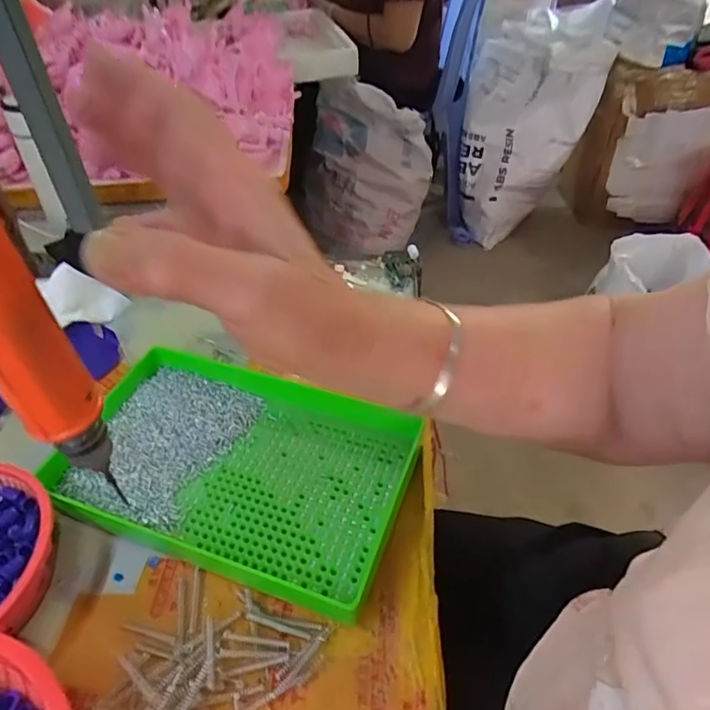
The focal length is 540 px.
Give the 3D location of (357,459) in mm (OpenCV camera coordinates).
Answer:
(2, 78, 400)

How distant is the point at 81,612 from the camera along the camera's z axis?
1.115ft

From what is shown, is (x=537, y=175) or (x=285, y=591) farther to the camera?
(x=537, y=175)

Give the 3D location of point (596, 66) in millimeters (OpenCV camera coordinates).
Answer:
(668, -799, 1488)

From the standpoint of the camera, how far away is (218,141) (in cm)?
21.4

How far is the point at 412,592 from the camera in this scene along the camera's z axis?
13.26 inches

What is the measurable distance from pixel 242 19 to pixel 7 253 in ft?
3.975

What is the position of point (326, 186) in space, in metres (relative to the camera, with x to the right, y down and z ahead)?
(-0.084, -0.487, 1.552)

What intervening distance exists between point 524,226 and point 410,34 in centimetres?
98.7

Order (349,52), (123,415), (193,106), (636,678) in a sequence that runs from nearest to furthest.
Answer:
1. (193,106)
2. (636,678)
3. (123,415)
4. (349,52)

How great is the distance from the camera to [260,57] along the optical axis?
97.6 centimetres

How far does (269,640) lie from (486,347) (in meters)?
0.211

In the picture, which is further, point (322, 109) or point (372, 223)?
point (372, 223)

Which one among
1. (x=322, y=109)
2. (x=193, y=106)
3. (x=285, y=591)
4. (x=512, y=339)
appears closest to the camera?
(x=193, y=106)

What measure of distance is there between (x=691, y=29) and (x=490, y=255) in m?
0.970

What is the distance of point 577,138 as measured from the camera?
1.714 meters

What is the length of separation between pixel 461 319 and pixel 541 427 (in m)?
0.084

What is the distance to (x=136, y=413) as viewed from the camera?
16.85 inches

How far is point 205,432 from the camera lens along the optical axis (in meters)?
0.416

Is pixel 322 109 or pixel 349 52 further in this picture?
pixel 322 109

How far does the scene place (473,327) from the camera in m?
0.294

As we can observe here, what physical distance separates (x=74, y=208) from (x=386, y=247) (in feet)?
3.983

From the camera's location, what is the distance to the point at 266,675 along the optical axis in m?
0.307
